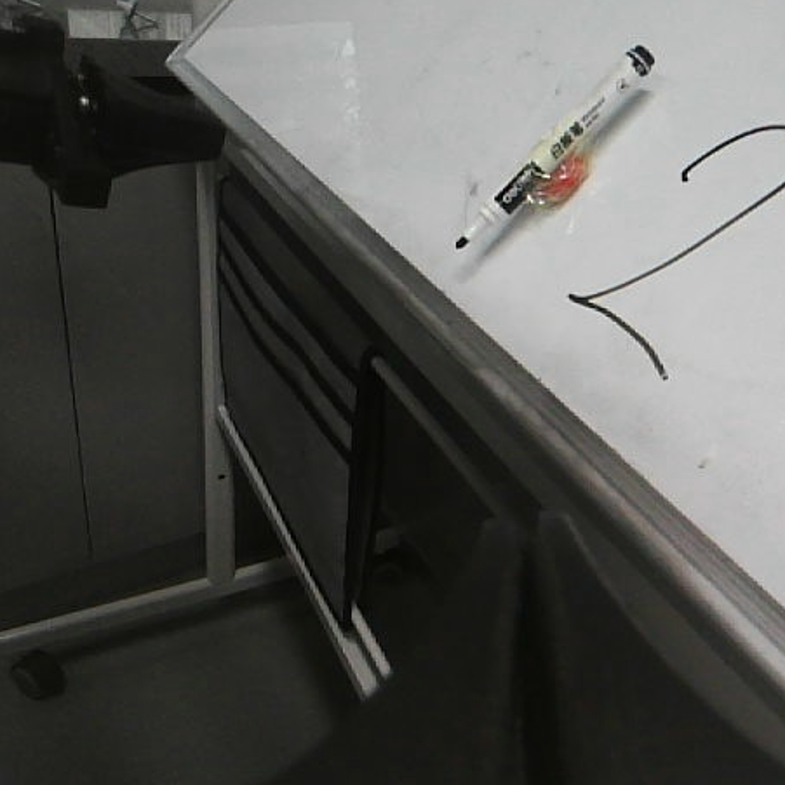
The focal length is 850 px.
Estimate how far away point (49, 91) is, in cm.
39.9
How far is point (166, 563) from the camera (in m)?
1.285
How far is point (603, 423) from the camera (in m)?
0.364
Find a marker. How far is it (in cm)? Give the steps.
Position in the image: (615, 89)
Opposite edges: (460, 248), (650, 54)
Size in the image = sqrt((650 - 460)**2 + (248 - 54)**2) = 272 px
Actual size ~ 13.7 cm
Distance = focal length * actual size / size in the image = 850 * 13.7 / 272 = 42.8 cm
